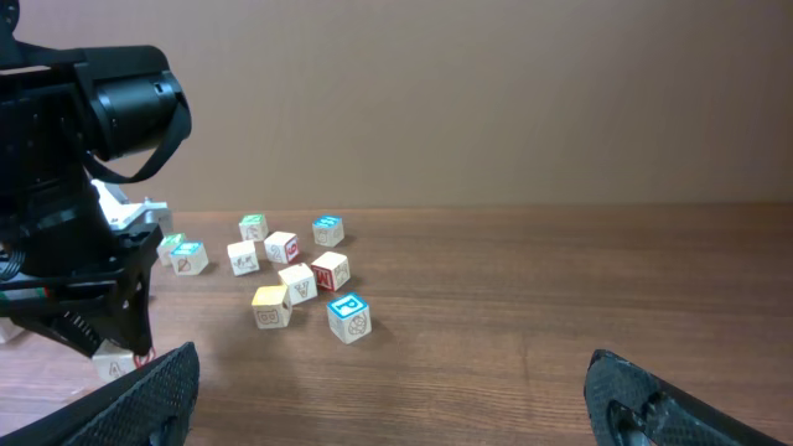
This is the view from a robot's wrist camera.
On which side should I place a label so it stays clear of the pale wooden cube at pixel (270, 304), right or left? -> Right
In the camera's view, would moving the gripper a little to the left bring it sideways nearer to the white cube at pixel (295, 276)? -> Yes
